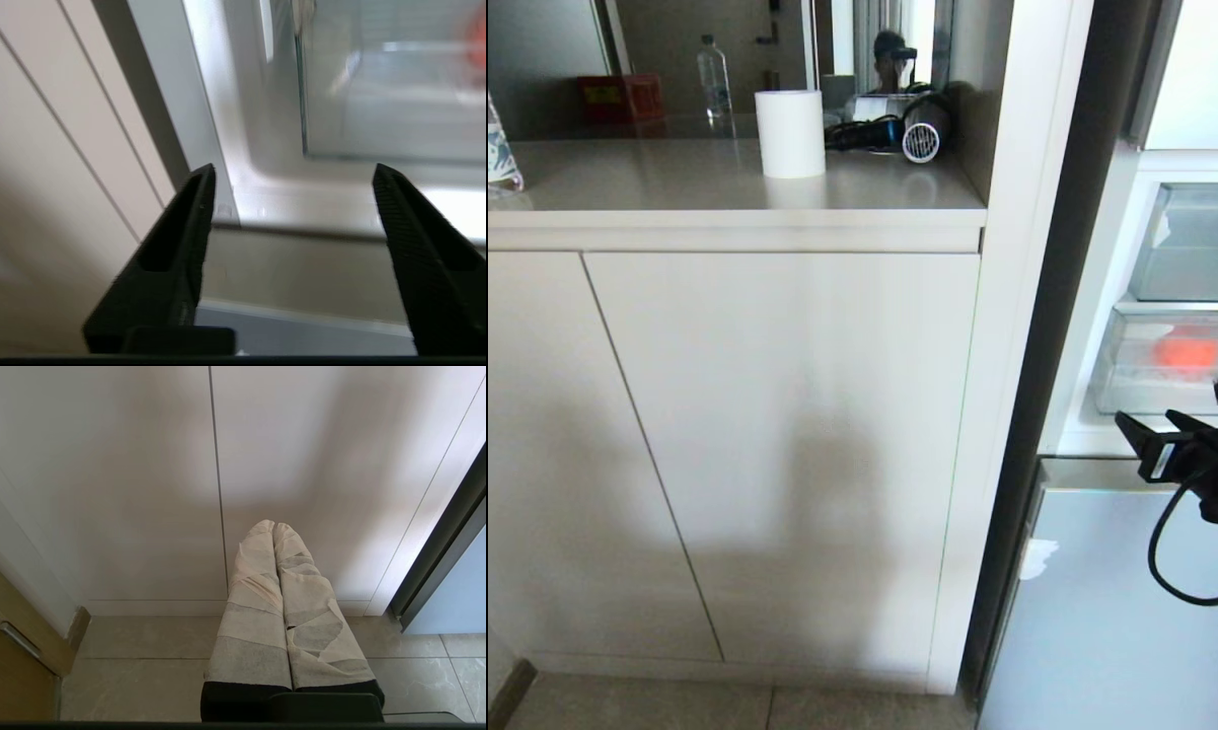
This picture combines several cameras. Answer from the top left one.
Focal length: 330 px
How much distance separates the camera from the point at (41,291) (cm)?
Somewhere near 58.9 centimeters.
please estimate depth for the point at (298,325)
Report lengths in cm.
23.3 centimeters or so.
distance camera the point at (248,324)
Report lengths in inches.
Looks like 9.6 inches.
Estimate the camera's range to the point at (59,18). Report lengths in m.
It's roughly 0.192 meters from the lens.
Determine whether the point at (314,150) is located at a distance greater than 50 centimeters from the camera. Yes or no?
No
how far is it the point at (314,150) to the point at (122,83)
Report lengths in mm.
Roughly 133 millimeters in a straight line.
